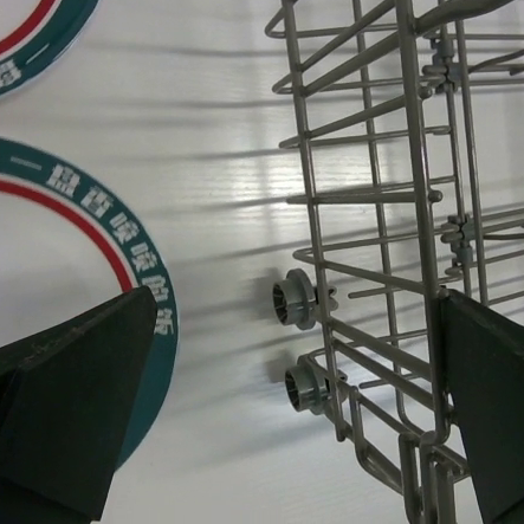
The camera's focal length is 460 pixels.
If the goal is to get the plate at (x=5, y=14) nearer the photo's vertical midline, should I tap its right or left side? left
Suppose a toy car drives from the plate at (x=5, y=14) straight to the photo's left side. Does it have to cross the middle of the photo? no
